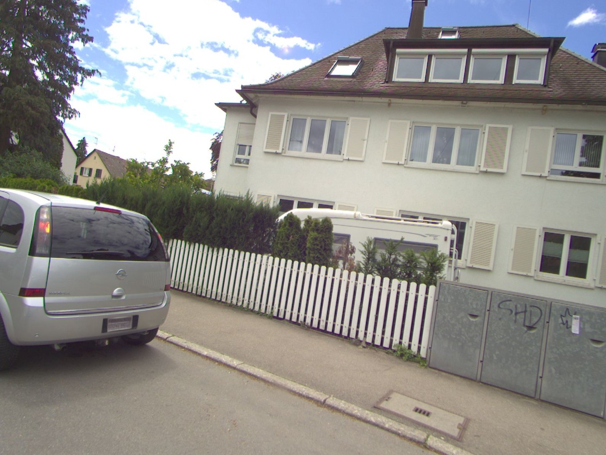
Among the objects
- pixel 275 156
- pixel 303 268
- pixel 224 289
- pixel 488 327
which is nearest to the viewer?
pixel 488 327

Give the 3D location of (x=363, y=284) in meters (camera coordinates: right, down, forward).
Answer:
(0.96, 0.87, 5.92)

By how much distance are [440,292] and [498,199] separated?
296 inches

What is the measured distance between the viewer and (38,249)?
3.30 meters

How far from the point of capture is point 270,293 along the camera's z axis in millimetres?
7227

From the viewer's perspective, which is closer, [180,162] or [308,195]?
[180,162]

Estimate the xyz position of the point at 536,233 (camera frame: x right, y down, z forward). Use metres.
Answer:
(6.90, 0.18, 10.89)

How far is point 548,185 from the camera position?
10947 millimetres

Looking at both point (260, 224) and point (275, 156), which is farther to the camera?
point (275, 156)

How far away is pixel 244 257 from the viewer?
7.27 m

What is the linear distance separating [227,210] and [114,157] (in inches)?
2454

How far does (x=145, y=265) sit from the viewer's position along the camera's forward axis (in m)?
3.98

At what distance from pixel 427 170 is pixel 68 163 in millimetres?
43304

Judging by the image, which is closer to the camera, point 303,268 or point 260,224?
point 303,268

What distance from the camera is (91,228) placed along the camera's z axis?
5087 millimetres

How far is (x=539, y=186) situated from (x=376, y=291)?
8.18 meters

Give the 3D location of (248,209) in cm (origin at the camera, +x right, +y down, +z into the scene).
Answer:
(-107, -34, 739)

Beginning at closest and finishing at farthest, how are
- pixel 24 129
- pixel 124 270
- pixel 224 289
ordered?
pixel 124 270 < pixel 224 289 < pixel 24 129

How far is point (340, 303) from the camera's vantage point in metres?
6.40

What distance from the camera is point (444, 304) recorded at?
516 centimetres

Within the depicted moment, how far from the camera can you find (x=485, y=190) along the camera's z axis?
37.8 ft

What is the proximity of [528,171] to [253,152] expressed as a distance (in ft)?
30.2

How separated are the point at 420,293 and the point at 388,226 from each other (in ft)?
11.2
